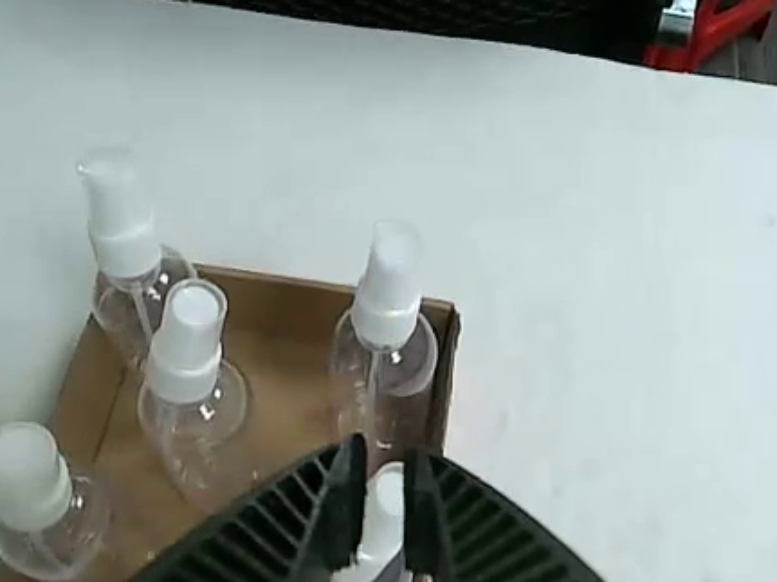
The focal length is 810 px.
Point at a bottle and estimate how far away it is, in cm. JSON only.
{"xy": [195, 395], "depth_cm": 27.0}
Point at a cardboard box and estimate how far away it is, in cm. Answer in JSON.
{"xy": [280, 323], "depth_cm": 39.5}
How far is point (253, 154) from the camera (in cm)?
46.7
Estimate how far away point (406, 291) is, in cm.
28.2
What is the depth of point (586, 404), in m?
0.403
